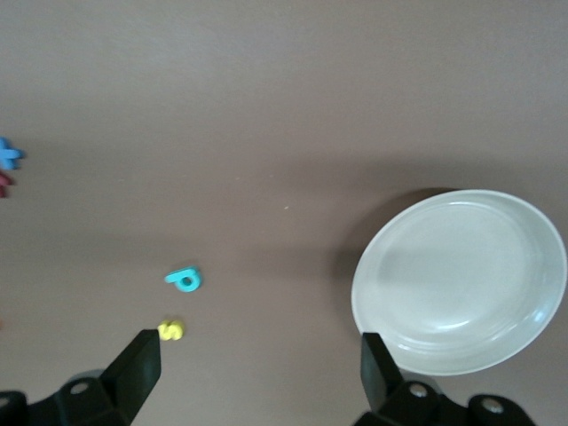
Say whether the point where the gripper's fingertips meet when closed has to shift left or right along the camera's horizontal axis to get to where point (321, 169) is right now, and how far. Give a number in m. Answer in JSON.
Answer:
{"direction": "right", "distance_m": 0.043}

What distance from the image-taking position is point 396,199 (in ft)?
1.055

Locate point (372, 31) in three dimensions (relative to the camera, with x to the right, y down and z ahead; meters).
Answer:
(0.070, -0.150, 0.279)

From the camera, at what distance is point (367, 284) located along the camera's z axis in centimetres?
34.1

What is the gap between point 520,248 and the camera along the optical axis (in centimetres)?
32.4

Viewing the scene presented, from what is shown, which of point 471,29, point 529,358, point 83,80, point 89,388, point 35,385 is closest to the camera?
point 89,388

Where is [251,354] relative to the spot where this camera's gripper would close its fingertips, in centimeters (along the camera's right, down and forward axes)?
(-2.8, 9.8, 22.2)

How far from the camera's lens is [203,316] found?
1.221ft

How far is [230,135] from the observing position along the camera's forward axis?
310mm

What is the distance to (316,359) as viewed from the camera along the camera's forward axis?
0.384 metres

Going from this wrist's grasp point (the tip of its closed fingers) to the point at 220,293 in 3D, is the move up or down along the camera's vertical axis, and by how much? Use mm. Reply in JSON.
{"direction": "down", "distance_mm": 23}

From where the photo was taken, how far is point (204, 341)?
383mm

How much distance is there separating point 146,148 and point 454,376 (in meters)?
0.408

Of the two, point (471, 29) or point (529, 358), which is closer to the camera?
point (471, 29)

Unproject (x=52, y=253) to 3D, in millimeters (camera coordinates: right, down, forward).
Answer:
(-244, 41, 355)

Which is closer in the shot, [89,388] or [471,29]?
[89,388]

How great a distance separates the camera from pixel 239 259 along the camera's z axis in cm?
34.9

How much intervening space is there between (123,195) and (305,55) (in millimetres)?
214

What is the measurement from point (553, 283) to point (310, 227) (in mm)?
237

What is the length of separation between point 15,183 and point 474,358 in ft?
1.629

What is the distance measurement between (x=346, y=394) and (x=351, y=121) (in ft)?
1.010

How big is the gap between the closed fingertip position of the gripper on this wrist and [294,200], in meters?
0.179

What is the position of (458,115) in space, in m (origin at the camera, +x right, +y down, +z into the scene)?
(0.149, -0.086, 0.296)

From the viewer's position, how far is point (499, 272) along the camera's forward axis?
336 millimetres

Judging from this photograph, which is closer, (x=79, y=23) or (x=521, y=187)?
(x=79, y=23)

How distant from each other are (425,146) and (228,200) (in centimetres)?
18.7

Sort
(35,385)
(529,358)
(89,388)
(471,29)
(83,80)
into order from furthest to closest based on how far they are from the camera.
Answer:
(35,385) → (529,358) → (83,80) → (471,29) → (89,388)
